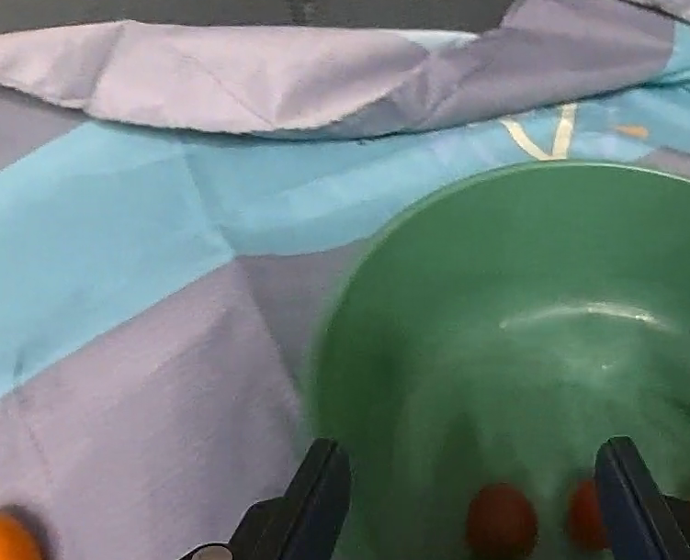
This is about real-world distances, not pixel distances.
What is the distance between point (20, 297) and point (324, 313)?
250 mm

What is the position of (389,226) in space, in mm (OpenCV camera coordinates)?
(15, -19, 198)

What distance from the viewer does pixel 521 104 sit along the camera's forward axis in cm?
37.2

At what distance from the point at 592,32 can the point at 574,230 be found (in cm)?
28.9

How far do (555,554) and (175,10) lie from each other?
0.447 meters

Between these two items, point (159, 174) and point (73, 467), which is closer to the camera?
point (73, 467)

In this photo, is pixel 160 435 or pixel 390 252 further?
pixel 160 435

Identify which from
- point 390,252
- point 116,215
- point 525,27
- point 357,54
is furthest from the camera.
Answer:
point 525,27

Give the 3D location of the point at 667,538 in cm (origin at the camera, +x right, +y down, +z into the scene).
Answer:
(4.8, 4.1, 7.1)

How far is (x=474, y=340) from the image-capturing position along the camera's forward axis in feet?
0.775

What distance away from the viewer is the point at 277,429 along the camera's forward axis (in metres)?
0.204

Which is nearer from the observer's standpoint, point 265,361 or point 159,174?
point 265,361

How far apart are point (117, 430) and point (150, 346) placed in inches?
1.59

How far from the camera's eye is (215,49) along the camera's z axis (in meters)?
0.384

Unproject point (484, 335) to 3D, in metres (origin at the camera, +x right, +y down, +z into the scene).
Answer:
(0.060, 0.024, 0.237)

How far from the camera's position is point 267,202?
33.0 centimetres

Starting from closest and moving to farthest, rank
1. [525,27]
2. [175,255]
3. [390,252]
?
[390,252], [175,255], [525,27]

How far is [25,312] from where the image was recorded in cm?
30.9

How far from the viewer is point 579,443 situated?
0.207 m

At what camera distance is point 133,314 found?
0.255 m

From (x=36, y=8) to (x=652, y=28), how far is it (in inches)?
20.45

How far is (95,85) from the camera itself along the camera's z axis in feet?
1.253

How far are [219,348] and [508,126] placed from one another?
240 mm
